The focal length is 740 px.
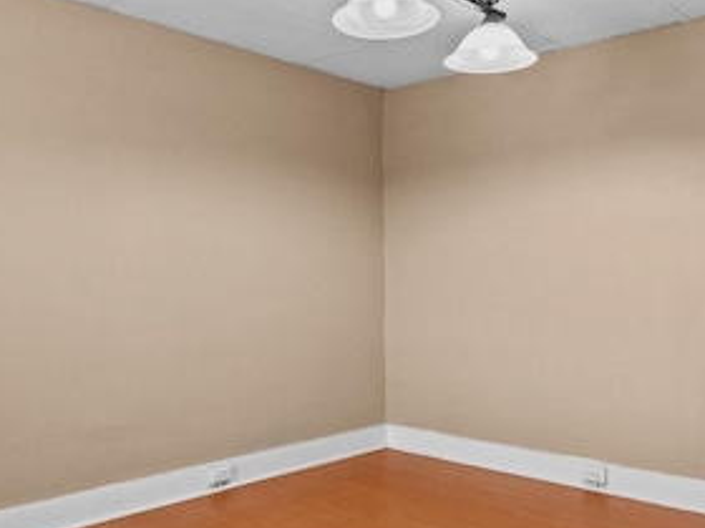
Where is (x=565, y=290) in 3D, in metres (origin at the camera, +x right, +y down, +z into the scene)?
(1.33, 0.17, 4.76)

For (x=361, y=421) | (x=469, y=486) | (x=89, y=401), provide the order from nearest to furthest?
(x=89, y=401)
(x=469, y=486)
(x=361, y=421)

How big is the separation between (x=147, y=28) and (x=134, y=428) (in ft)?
7.42

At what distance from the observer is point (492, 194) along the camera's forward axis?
5.12 m

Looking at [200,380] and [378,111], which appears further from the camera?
[378,111]

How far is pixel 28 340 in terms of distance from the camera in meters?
3.61

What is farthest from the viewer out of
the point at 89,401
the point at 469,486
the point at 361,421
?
the point at 361,421

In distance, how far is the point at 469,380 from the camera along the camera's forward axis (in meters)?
5.21

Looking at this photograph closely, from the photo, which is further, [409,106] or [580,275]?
[409,106]

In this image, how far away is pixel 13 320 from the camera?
355cm

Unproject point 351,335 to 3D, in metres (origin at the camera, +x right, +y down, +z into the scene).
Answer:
(-0.02, 0.53, 5.45)

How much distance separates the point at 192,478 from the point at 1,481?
3.75ft

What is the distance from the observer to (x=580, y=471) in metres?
4.64

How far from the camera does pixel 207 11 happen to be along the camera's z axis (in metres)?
4.02

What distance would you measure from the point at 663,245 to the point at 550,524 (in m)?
1.71

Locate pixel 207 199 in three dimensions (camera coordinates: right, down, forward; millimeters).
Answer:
(-894, -392, 4487)

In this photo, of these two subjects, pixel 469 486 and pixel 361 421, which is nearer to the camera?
pixel 469 486

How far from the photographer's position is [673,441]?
4.31 m

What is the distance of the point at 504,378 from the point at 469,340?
1.18 ft

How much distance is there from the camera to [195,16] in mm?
4089

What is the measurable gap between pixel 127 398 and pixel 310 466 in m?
1.54

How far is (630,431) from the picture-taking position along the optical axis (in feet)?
14.7

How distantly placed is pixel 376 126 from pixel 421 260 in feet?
3.62
